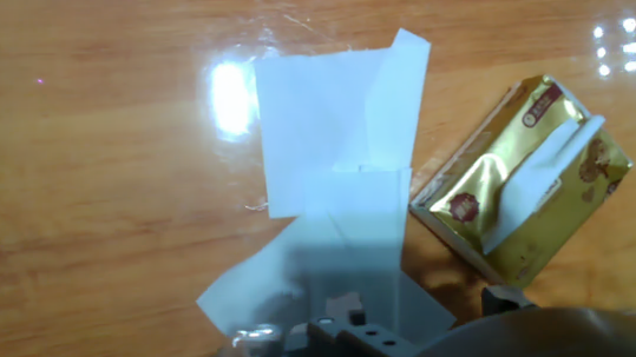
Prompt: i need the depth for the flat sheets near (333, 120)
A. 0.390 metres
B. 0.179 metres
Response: A.

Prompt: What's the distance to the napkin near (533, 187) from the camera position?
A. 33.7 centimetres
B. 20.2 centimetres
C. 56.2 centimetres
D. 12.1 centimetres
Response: A.

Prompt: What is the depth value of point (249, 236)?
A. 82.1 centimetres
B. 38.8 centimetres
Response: B.

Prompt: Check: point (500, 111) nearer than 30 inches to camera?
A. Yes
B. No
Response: A.

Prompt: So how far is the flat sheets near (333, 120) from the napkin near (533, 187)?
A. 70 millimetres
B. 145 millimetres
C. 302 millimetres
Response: B.

